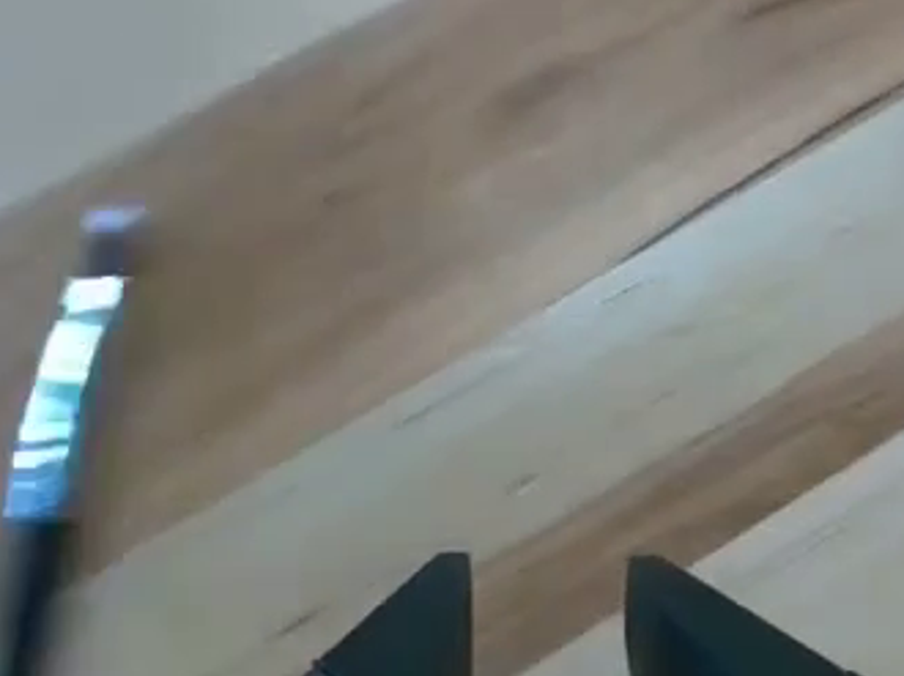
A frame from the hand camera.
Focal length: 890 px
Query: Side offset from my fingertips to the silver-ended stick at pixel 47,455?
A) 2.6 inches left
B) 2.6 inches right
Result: A
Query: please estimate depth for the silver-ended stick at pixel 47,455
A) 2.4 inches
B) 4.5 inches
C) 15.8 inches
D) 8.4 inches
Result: B
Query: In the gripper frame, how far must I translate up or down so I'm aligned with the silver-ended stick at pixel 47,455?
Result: 0.6 inches up
